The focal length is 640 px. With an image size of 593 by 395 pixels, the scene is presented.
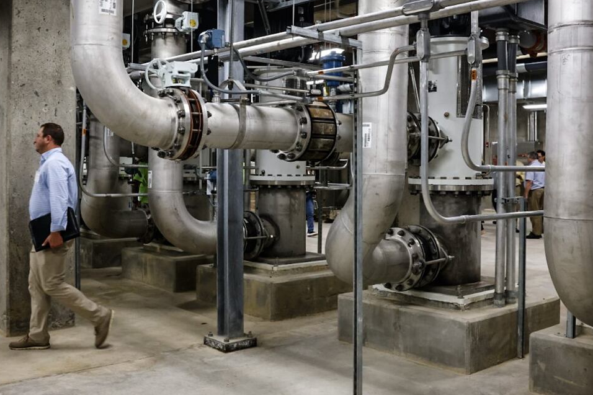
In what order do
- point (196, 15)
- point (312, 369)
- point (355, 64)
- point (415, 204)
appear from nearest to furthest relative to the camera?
point (355, 64) < point (312, 369) < point (196, 15) < point (415, 204)

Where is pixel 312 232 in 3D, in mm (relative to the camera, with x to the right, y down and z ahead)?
(301, 620, 11612)

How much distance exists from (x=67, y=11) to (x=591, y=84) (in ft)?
12.3

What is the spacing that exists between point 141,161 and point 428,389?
608 centimetres

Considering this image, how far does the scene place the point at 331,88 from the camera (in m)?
4.44

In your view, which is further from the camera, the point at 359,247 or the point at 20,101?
the point at 20,101

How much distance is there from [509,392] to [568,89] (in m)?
1.73

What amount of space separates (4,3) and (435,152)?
3.28m

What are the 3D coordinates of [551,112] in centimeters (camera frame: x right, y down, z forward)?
(113, -38, 279)

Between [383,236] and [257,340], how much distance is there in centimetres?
123

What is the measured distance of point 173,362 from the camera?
13.2 feet

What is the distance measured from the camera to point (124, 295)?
617cm

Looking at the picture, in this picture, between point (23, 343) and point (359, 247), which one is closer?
point (359, 247)

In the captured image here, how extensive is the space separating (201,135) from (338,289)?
267 centimetres

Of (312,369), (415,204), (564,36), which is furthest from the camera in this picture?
(415,204)

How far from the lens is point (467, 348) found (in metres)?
3.83

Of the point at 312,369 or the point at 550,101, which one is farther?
the point at 312,369

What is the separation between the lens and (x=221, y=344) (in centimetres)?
426

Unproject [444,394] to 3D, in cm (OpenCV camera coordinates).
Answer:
(80, 106, 349)

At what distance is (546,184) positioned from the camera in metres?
2.84

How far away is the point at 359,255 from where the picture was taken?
10.2ft

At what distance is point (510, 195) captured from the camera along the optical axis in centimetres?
443

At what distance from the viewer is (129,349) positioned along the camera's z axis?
431cm
